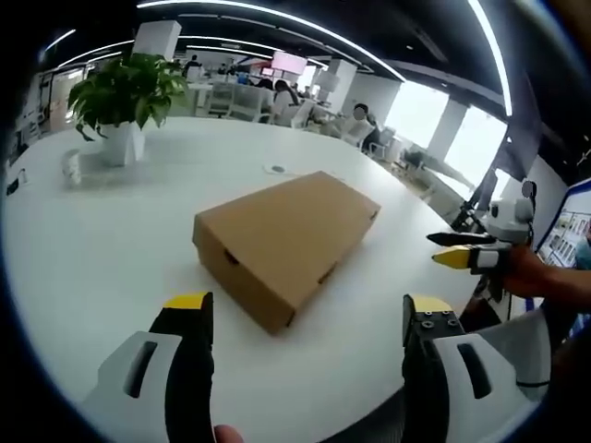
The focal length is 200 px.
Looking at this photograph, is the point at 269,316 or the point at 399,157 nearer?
the point at 269,316

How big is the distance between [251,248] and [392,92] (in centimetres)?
639.0

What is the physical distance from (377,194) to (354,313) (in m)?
0.50

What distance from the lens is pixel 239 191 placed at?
1.383ft

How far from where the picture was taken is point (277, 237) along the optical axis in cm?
21.5

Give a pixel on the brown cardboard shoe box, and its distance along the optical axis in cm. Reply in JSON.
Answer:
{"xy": [283, 245], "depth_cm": 20.9}

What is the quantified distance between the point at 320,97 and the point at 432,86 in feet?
10.96

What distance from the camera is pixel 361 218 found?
0.31 m

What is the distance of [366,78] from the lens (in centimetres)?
519.9

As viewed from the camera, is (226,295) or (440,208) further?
(440,208)

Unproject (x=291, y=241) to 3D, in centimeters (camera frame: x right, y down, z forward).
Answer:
(-1.4, 3.0, 21.7)

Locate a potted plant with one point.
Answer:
(120,101)

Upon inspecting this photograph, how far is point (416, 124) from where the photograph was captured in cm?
429.7

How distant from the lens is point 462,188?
2209mm

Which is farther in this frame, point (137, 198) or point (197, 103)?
point (197, 103)

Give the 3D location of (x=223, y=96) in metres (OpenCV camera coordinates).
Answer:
(-1.147, -1.670, 2.238)

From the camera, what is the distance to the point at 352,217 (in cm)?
29.9

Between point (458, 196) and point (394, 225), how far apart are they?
193.0cm

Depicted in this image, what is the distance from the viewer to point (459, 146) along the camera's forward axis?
137.32 inches
